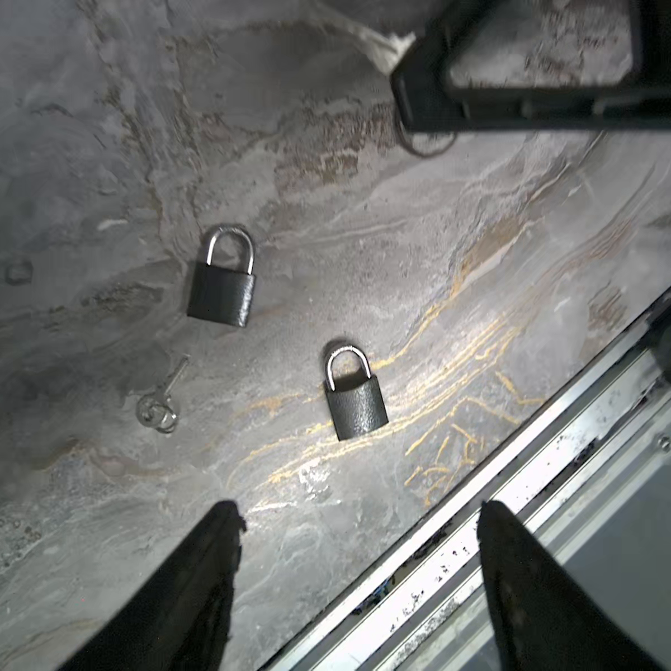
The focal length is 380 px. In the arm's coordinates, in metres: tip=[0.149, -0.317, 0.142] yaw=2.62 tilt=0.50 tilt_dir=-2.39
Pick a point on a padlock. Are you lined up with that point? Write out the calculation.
Padlock: at (357, 406)
Where the gripper would land: (321, 407)
Error right in the picture ≈ 0.020 m
Error up in the picture ≈ 0.002 m
Picture right, in the arm's axes = (cos(yaw), sin(yaw)) = (cos(2.62), sin(2.62)) = (-0.867, 0.498)
Picture up, in the arm's axes = (-sin(yaw), cos(yaw)) = (-0.498, -0.867)
Move = error right * picture right + error up * picture up = 0.020 * (-0.867, 0.498) + 0.002 * (-0.498, -0.867) = (-0.018, 0.008) m
New position = tip + move = (0.149, -0.317) + (-0.018, 0.008) = (0.131, -0.309) m
Length of the move = sqrt((-0.018)^2 + 0.008^2) = 0.01970 m
Lined up (within 0.02 m)? 0.01970 < 0.02, so yes
